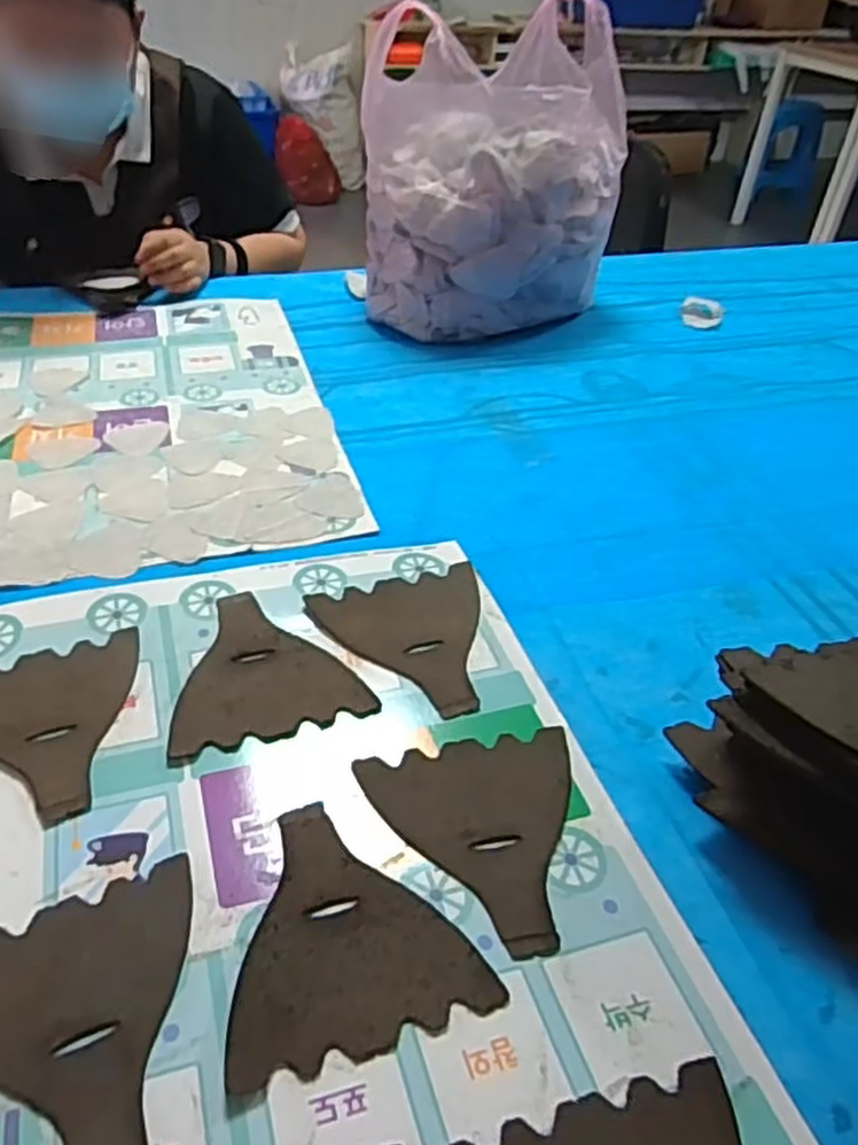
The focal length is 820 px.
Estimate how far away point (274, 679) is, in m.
0.547
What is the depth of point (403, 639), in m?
0.573
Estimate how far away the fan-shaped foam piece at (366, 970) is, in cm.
41.5
